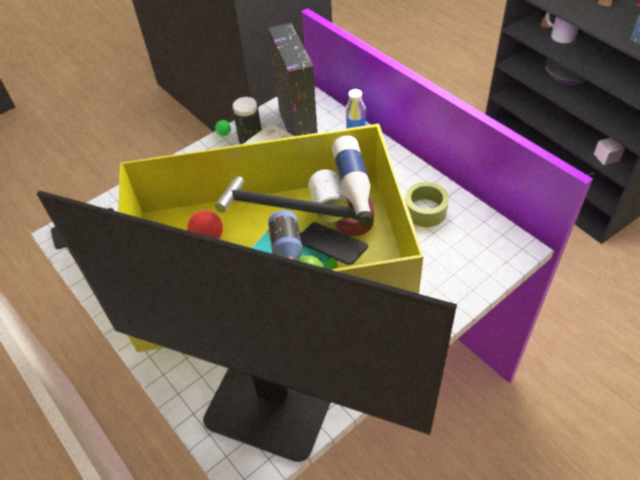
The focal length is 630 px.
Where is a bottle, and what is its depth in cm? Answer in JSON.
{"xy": [353, 176], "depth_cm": 136.0}
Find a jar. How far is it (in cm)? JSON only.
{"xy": [246, 119], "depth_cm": 161.8}
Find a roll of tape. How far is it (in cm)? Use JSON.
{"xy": [427, 194], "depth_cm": 153.2}
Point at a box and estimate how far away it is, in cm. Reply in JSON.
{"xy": [293, 81], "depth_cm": 149.0}
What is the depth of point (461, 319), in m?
1.32
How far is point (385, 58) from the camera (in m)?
1.57
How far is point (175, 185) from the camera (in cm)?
151.2
